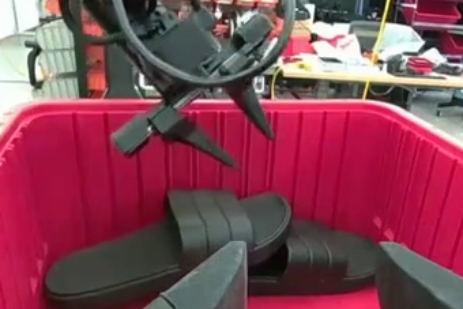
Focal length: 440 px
- If I pad the canvas so the black slide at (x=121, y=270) ends up centred, which side needs no padding, right or left?
(A) right (B) left
- (A) right
- If this photo were flipped top-to-bottom, on which side would the black slide appear, right or left?
(A) left (B) right
- (A) left
- Would the bin at (x=42, y=193) be left of centre in a horizontally flipped copy of this image?
(A) no (B) yes
- (A) no
- Suppose the lens faces south horizontally: is the bin at (x=42, y=193) more to the west or east of the image centre?
(A) west (B) east
- (B) east
